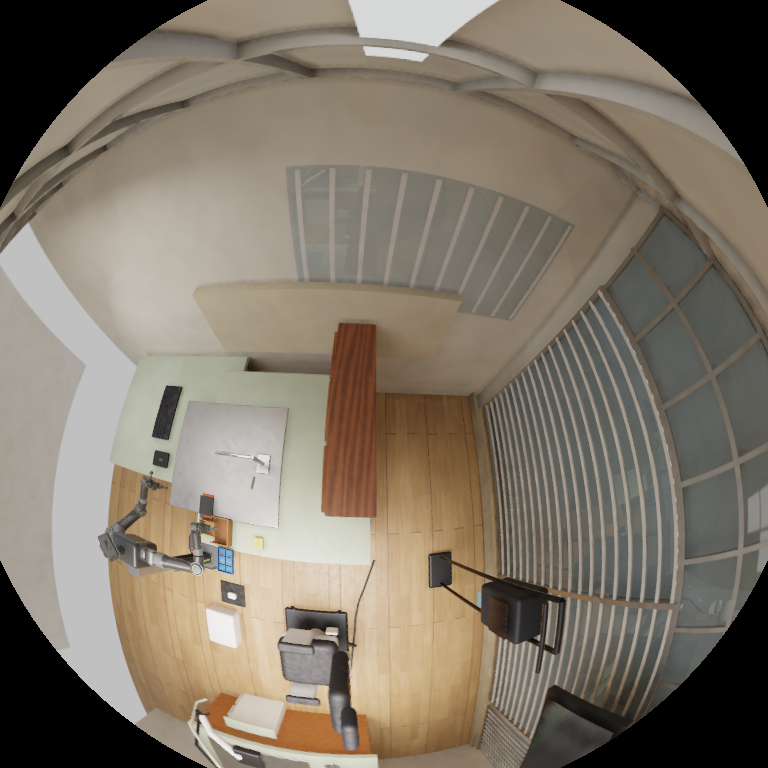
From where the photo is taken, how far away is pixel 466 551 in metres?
2.438

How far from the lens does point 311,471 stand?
6.070ft

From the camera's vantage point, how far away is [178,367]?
7.277ft

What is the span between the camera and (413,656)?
5.632ft

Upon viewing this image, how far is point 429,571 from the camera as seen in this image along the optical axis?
2.261 metres

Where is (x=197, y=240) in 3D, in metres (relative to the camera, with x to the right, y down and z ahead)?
(-1.266, -0.974, 1.206)

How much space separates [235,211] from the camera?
3.607ft

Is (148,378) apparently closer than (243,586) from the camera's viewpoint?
No

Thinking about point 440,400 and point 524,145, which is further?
point 440,400

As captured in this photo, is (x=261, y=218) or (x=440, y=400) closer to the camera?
(x=261, y=218)

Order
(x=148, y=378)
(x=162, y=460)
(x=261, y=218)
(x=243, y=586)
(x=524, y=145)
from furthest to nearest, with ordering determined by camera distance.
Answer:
(x=148, y=378)
(x=243, y=586)
(x=162, y=460)
(x=261, y=218)
(x=524, y=145)

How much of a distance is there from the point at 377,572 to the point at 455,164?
11.422 feet

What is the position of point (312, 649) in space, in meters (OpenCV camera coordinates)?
(-0.543, 2.016, 1.117)

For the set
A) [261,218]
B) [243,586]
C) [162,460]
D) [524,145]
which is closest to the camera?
[524,145]

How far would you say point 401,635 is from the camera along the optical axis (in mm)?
1869

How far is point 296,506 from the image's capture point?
1.704 m

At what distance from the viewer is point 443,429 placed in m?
3.147

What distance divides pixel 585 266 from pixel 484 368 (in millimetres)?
1619

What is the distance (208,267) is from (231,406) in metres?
1.193

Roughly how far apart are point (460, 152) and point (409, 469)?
2.949 metres

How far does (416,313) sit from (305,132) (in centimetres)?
145.6

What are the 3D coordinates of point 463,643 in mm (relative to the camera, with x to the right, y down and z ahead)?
(962, 3139, 1815)

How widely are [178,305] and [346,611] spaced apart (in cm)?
351.3
